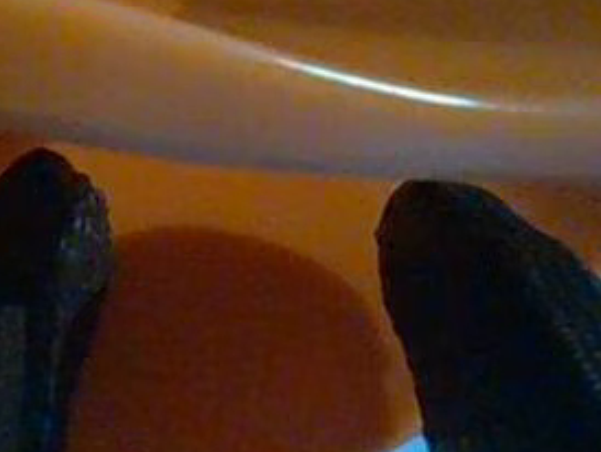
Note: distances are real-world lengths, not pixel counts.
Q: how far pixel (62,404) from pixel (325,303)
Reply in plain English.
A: The 3D distance between pixel (62,404) and pixel (325,303) comes to 3.8 centimeters.
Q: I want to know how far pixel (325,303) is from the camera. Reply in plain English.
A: The estimated depth of pixel (325,303) from the camera is 10.5 centimeters.
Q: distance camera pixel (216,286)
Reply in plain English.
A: Pixel (216,286) lies at roughly 10.4 centimeters from the camera.
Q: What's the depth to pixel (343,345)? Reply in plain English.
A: The depth at pixel (343,345) is 10.4 centimeters.
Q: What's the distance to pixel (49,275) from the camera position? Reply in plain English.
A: The range from the camera to pixel (49,275) is 7.6 centimeters.
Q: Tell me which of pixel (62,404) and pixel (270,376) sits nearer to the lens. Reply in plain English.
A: The nearer to the camera, of pixel (62,404) and pixel (270,376), is pixel (62,404).
